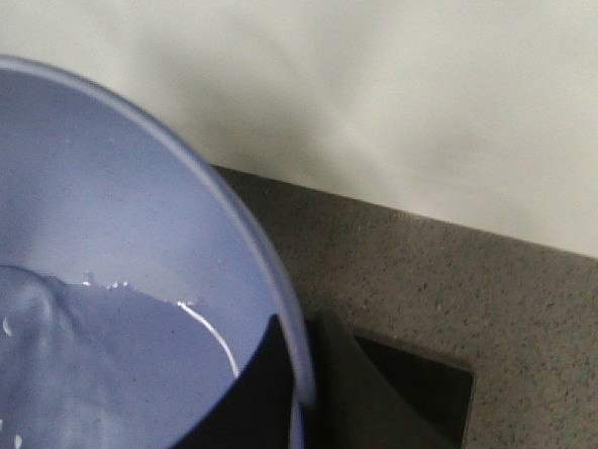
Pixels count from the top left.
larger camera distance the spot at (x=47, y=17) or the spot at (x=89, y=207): The spot at (x=47, y=17)
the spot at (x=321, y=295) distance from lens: 36.6 cm
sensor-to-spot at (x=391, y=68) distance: 28.2 cm
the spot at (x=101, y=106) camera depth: 12.6 cm
